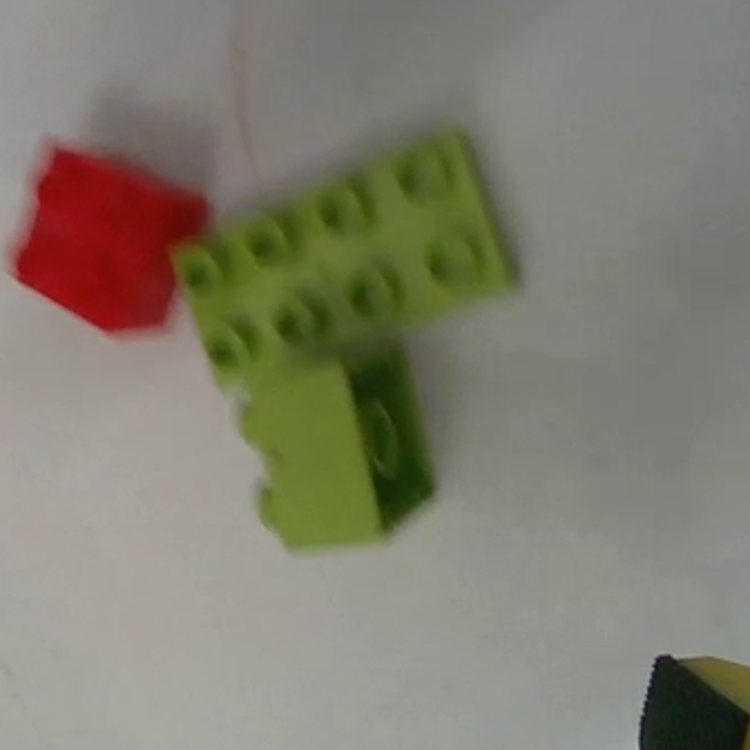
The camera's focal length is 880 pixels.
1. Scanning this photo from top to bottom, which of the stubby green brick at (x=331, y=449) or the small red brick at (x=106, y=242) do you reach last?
the stubby green brick
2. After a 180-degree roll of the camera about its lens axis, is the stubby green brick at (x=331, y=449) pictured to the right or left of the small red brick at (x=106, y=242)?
left
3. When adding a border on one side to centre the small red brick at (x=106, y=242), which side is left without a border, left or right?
right
